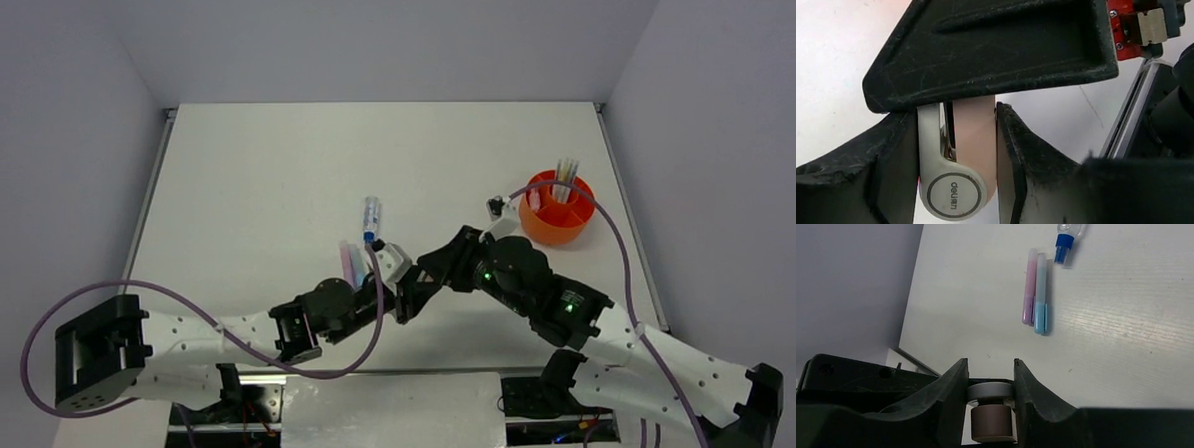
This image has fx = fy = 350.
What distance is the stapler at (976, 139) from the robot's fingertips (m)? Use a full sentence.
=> From the end effector fingertips to the stapler at (976, 139) it is 0.023 metres.
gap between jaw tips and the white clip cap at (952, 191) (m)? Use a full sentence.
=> Measured from the fingertips, the white clip cap at (952, 191) is 0.033 metres away.
